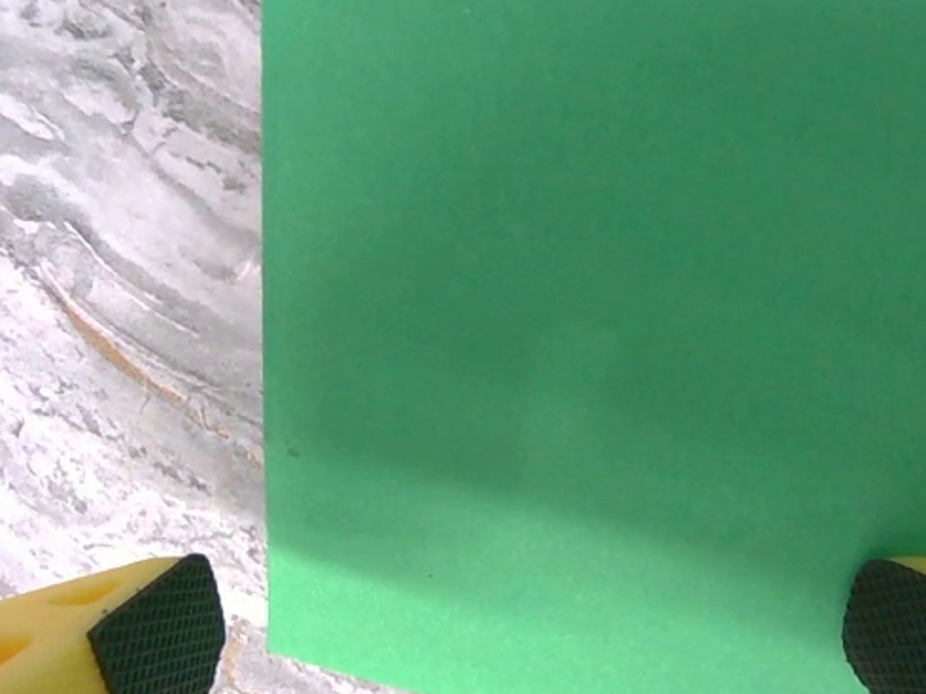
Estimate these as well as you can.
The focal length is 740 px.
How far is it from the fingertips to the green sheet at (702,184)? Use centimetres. The straight-line distance between the gripper tips and the green sheet at (702,184) is 5.3 cm.
